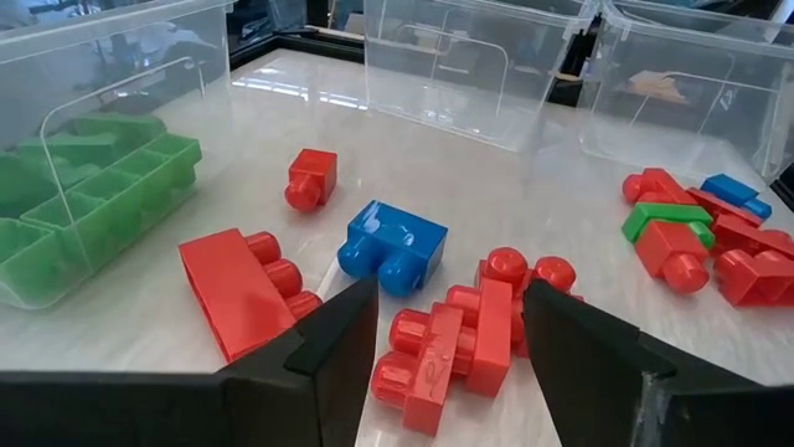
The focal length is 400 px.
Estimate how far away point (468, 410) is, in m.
0.23
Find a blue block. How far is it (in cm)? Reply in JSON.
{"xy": [721, 185], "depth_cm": 38.6}
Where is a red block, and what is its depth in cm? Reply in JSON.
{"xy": [313, 168], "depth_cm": 33.7}
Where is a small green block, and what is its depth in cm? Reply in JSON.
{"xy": [699, 227], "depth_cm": 33.3}
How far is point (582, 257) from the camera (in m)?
0.34
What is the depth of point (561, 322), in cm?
8.0
